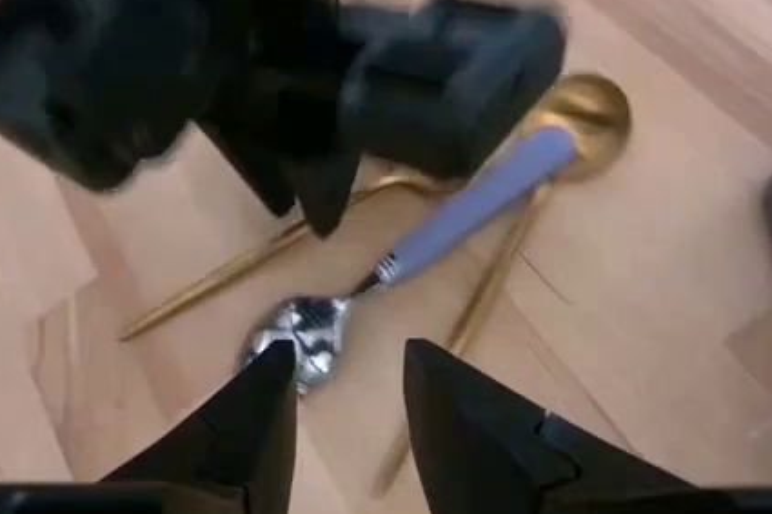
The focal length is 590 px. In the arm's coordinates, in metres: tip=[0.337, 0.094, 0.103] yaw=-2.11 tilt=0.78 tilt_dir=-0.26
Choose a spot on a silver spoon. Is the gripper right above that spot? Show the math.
Silver spoon: at (304, 320)
Where the gripper would land: (415, 426)
Gap right in the image ≈ -0.040 m
Gap up in the image ≈ 0.042 m
Image right, in the arm's axes = (cos(yaw), sin(yaw)) = (cos(-2.11), sin(-2.11)) = (-0.513, -0.858)
Image up, in the arm's axes = (-sin(yaw), cos(yaw)) = (0.858, -0.513)
Move = gap right × image right + gap up × image up = -0.040 × (-0.513, -0.858) + 0.042 × (0.858, -0.513) = (0.057, 0.013) m
New position = tip + move = (0.337, 0.094) + (0.057, 0.013) = (0.394, 0.107) m
Length of the move = √(0.057² + 0.013²) = 0.058 m
Lined up (within 0.02 m)? 0.058 ≥ 0.02, so no
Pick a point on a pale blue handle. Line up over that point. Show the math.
Pale blue handle: at (544, 153)
Where the gripper would land: (415, 426)
Gap right in the image ≈ 0.059 m
Gap up in the image ≈ 0.103 m
Image right, in the arm's axes = (cos(yaw), sin(yaw)) = (cos(-2.11), sin(-2.11)) = (-0.513, -0.858)
Image up, in the arm's axes = (-sin(yaw), cos(yaw)) = (0.858, -0.513)
Move = gap right × image right + gap up × image up = 0.059 × (-0.513, -0.858) + 0.103 × (0.858, -0.513) = (0.058, -0.103) m
New position = tip + move = (0.337, 0.094) + (0.058, -0.103) = (0.395, -0.009) m
Length of the move = √(0.058² + (-0.103)²) = 0.118 m
Already lined up (within 0.02 m)? 0.118 ≥ 0.02, so no
